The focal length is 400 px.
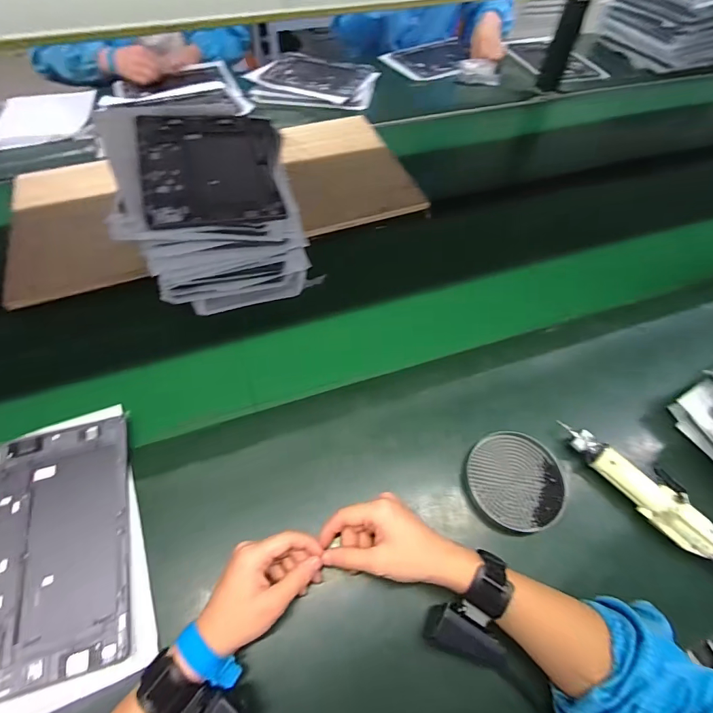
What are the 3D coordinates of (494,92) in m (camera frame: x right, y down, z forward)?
(0.351, -0.674, 1.005)

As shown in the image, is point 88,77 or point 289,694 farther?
point 88,77

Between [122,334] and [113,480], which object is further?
[122,334]

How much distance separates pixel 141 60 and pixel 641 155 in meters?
1.35

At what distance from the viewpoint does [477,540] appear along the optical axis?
45.1 centimetres

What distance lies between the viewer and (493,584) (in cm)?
37.7

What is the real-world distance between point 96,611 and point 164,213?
0.43 metres

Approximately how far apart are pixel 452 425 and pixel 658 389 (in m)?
0.32

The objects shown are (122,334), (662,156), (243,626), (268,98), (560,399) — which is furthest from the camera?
(662,156)

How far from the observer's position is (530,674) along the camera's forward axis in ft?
1.25

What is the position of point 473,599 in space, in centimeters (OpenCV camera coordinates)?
(11.2, 23.4, 38.7)

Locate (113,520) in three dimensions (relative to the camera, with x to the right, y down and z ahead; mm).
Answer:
(-264, 178, 432)

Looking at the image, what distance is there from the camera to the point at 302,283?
0.64m

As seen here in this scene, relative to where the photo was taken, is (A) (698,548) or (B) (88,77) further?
(B) (88,77)

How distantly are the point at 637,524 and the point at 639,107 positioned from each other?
1.32 metres

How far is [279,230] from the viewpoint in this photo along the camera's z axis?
534mm

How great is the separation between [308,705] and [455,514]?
0.24m

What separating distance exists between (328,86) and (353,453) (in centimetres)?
91.4

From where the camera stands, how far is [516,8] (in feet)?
3.54

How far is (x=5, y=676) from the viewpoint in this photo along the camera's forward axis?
36.3 centimetres

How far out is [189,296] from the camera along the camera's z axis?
573 mm

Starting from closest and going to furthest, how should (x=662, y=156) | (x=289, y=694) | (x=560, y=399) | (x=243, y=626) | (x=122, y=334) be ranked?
(x=243, y=626) → (x=289, y=694) → (x=560, y=399) → (x=122, y=334) → (x=662, y=156)

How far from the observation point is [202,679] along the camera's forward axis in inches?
13.42
